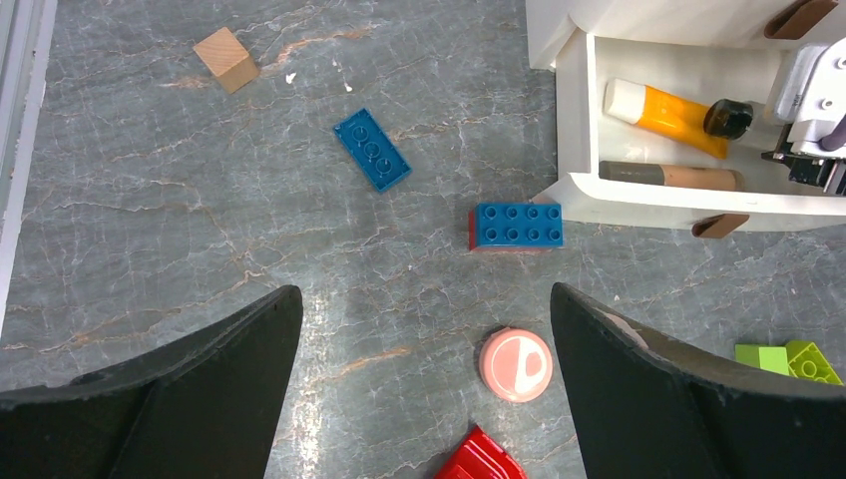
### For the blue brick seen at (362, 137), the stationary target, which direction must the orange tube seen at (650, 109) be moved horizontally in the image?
left

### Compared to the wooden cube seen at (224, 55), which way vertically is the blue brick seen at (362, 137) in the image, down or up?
down

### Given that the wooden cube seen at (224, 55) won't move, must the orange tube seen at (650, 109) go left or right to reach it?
left

